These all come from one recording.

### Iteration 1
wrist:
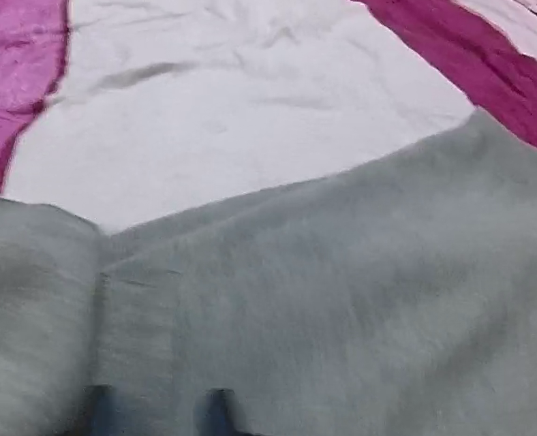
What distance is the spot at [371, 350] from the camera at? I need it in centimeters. 12.5 centimeters
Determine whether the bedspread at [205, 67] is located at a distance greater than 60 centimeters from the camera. Nope

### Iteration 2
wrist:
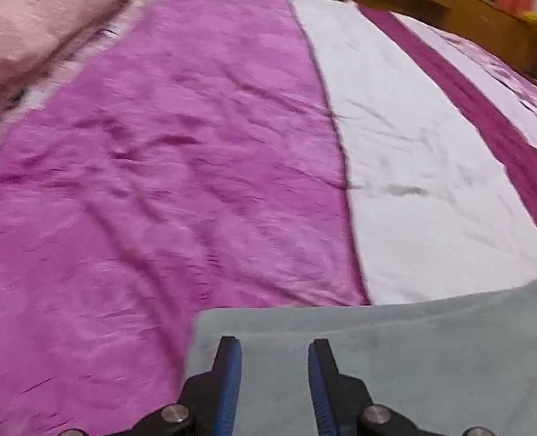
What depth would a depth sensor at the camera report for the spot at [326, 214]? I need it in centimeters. 30.3 centimeters

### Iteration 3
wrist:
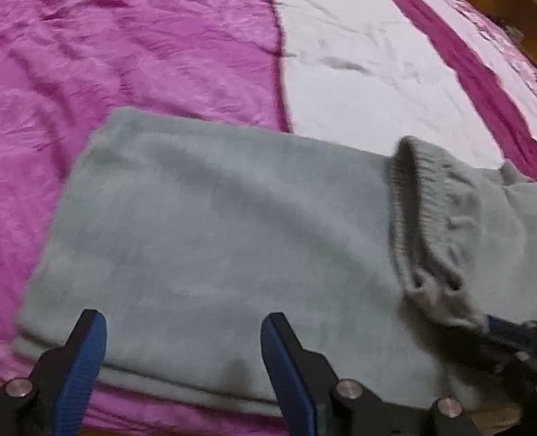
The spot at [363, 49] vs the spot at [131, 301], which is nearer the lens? The spot at [131, 301]

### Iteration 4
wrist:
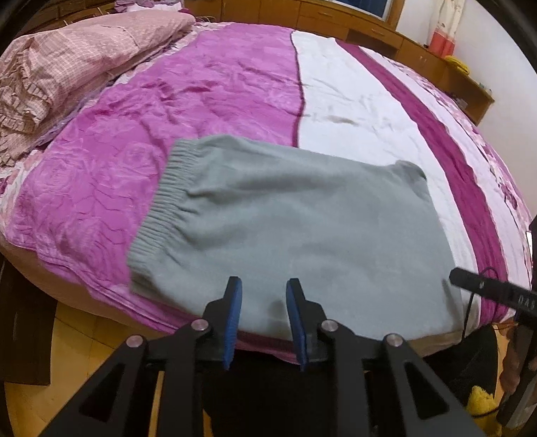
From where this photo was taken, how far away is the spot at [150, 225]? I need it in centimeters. 13.8 centimeters

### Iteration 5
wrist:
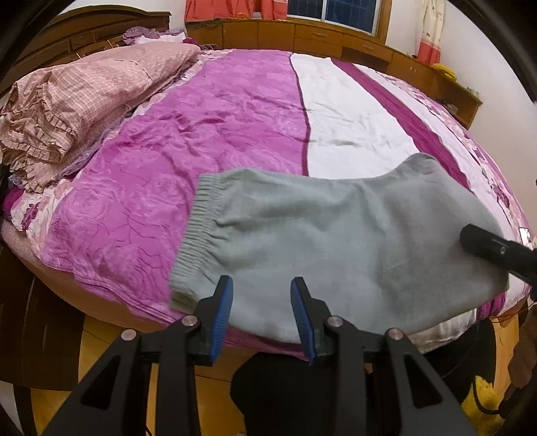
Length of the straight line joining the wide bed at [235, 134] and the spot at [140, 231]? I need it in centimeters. 22.1 centimeters
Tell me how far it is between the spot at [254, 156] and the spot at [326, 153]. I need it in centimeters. 11.6 centimeters
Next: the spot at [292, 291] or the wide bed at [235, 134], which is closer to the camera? The spot at [292, 291]
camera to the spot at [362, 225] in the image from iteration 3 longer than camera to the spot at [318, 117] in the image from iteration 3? Nope
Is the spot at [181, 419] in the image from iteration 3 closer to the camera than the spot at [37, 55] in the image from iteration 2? Yep
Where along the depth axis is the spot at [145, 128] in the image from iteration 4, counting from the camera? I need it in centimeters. 24.4 centimeters
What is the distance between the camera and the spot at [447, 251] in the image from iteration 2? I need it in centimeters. 29.7 centimeters
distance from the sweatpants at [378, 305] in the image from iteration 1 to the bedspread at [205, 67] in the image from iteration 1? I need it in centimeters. 19.7 centimeters
